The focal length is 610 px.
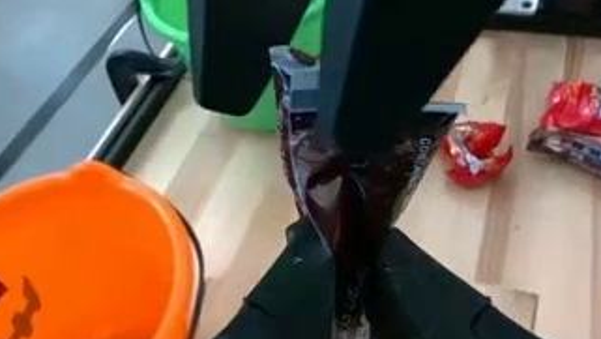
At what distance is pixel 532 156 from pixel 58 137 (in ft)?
5.445

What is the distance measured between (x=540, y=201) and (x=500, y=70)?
15.0 centimetres

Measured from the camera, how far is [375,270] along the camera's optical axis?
90 mm

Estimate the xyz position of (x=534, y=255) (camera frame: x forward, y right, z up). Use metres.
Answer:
(0.433, 0.166, -0.061)

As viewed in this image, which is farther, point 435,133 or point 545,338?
point 545,338

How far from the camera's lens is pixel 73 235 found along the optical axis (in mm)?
389

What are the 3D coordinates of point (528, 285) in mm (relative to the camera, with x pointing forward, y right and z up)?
(419, 156, -79)

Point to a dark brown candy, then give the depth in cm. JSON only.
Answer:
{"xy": [336, 180], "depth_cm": 9.6}

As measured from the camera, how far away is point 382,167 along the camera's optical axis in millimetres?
95

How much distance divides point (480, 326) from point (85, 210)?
344mm

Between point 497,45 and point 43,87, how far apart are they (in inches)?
71.45

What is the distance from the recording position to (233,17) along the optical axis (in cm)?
11.4

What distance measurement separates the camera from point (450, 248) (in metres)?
0.448

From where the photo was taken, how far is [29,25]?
2299 millimetres

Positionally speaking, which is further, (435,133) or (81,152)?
(81,152)

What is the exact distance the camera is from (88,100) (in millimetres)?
1961

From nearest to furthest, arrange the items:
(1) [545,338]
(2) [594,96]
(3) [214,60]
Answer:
(3) [214,60], (1) [545,338], (2) [594,96]

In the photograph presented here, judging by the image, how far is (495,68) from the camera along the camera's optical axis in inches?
22.02
